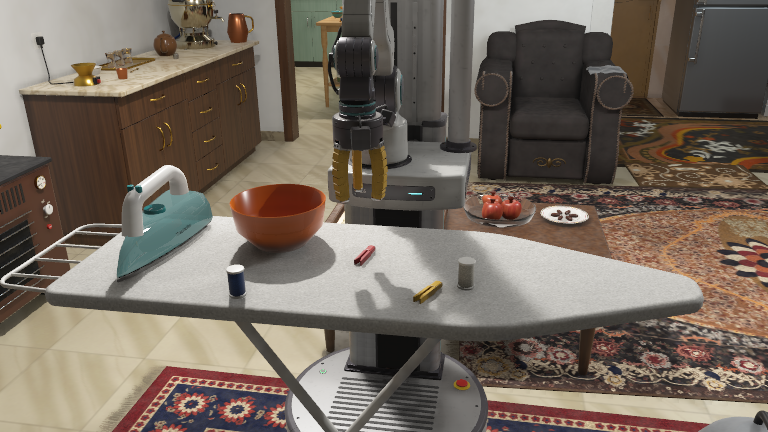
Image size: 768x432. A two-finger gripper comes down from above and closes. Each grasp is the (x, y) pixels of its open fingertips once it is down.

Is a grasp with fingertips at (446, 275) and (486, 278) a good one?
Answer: Yes

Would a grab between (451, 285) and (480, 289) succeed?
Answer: No

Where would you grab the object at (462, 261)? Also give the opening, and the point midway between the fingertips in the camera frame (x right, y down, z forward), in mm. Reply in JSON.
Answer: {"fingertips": [[451, 276], [480, 277]], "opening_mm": 49, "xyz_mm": [140, 104, 1109]}

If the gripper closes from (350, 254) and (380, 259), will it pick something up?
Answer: Yes

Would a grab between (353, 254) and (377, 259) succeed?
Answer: Yes

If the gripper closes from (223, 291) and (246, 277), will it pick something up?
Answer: Yes

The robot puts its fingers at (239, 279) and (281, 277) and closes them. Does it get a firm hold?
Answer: No

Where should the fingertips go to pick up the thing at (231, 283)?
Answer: [[222, 287], [251, 283]]

